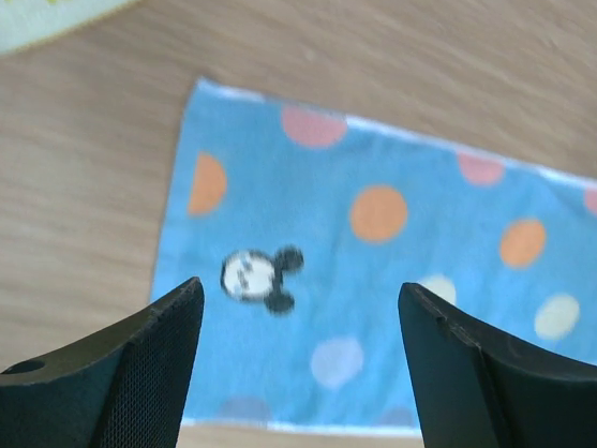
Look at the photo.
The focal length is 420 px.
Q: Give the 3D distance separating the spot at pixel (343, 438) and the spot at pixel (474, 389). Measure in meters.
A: 0.316 metres
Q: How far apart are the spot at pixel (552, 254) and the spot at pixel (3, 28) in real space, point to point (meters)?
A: 0.423 metres
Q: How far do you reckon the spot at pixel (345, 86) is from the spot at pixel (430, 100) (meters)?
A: 0.065 metres
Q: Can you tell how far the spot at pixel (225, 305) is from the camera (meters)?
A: 0.308 metres
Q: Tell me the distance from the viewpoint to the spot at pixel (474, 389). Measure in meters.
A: 0.082 metres
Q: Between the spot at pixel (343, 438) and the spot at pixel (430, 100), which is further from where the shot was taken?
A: the spot at pixel (343, 438)
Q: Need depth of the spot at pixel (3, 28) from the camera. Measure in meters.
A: 0.239 metres
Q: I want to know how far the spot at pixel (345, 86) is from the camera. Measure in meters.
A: 0.289 metres
